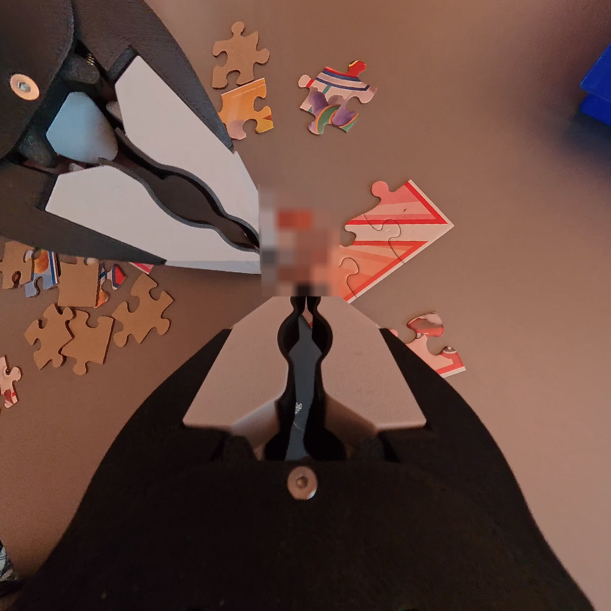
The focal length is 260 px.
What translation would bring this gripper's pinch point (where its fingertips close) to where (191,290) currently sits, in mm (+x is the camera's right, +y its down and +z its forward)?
(-78, 5, 21)

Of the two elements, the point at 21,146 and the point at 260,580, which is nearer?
the point at 260,580

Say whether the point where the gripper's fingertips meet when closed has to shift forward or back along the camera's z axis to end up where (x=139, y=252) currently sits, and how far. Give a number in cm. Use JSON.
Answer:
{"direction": "back", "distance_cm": 4.5}

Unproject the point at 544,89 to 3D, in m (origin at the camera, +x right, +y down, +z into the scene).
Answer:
(0.131, -0.118, 0.140)

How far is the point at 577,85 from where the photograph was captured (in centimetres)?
13.7

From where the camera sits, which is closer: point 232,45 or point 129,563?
point 129,563

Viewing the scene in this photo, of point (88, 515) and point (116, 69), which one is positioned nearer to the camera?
point (88, 515)

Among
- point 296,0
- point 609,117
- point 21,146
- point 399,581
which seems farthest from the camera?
point 296,0

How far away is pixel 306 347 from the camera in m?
0.15

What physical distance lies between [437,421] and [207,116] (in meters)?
0.13

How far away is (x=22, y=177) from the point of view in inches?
3.28

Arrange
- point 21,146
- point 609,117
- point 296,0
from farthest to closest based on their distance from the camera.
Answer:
point 296,0 > point 609,117 > point 21,146

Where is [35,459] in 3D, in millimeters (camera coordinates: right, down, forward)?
(-193, 110, 183)

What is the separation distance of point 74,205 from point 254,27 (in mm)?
195

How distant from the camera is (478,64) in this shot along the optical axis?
149 millimetres

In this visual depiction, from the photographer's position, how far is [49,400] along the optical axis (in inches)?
7.35

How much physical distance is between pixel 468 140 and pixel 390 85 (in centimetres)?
6.0

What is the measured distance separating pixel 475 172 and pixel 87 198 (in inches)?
7.30

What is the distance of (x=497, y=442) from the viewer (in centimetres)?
12.7

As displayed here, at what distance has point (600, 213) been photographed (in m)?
0.13

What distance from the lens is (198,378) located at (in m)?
0.07

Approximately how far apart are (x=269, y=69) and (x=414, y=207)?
144mm

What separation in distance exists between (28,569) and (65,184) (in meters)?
0.26

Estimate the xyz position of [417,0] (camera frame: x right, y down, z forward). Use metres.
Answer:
(0.071, -0.192, 0.161)

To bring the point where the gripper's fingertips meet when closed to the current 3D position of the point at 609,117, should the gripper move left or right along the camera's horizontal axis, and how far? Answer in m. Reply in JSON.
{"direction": "right", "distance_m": 0.148}

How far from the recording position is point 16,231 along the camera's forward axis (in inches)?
3.43

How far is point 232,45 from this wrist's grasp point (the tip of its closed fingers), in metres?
0.18
